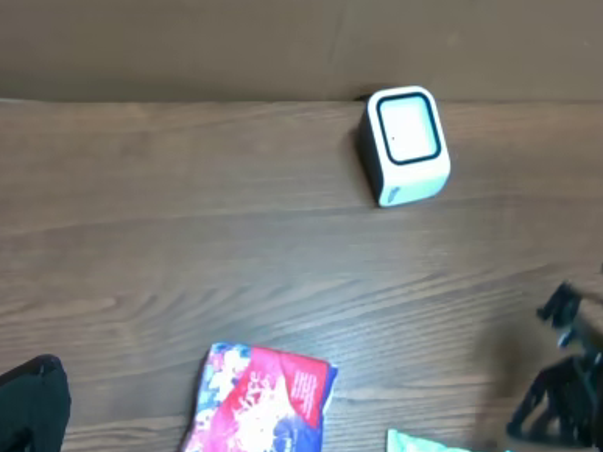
what in-plane offset gets the end effector aligned with the crinkled blue-and-red packet in the wrist cam view
Report lengths in metres.

left: 0.061 metres; down: 0.297 metres

0.1 metres forward along the gripper axis — would that still leave it short of the crinkled blue-and-red packet?

yes

